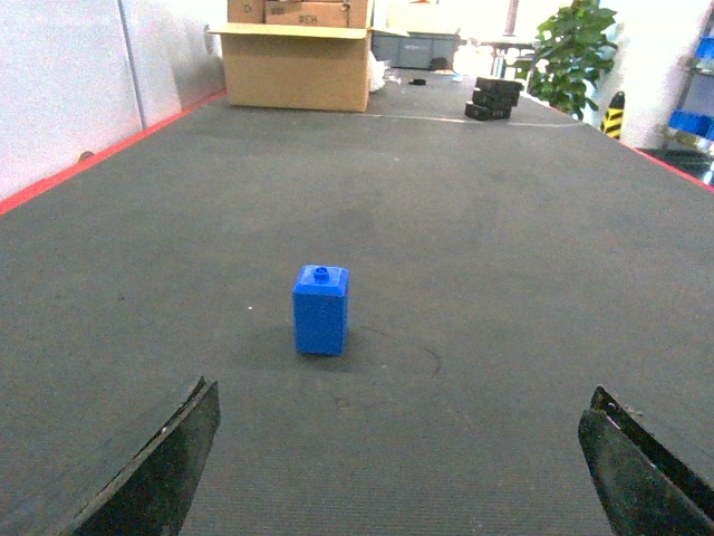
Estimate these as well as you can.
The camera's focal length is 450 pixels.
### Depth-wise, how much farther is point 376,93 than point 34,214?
Roughly 117.8 cm

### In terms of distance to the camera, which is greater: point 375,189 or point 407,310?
Point 375,189

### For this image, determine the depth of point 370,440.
Roughly 34.2 cm

